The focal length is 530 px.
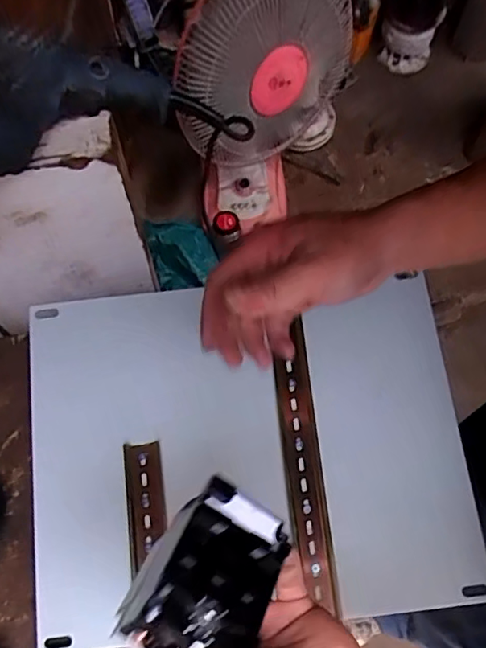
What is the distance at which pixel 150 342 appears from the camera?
53.4 cm

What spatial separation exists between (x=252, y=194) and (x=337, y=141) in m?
0.33

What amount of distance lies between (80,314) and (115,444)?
14.3 centimetres

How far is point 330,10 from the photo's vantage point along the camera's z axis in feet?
4.04

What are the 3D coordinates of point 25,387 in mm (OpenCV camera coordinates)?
(-223, 69, 538)

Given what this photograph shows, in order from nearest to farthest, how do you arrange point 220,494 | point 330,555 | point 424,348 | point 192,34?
1. point 220,494
2. point 330,555
3. point 424,348
4. point 192,34

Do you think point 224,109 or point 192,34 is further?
point 224,109

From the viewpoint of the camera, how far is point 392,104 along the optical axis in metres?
1.75

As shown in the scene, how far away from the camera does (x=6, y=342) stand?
560mm

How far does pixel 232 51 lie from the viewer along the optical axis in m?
1.16

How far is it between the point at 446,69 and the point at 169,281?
3.611 ft

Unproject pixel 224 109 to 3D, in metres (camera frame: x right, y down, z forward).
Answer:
(-0.041, -0.434, 1.256)

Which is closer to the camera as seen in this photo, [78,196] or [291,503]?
[291,503]

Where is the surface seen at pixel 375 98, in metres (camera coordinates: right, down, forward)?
(0.387, -0.631, 1.748)

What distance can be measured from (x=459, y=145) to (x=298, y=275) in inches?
64.84

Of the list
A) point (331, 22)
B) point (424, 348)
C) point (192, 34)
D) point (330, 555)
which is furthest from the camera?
point (331, 22)

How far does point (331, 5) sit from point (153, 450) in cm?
107.1

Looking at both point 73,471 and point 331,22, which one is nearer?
point 73,471

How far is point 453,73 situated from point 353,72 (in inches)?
11.94

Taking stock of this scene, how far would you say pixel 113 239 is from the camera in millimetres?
617

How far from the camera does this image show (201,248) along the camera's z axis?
4.514 ft

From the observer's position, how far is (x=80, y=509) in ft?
1.57

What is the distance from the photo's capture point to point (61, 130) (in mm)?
542
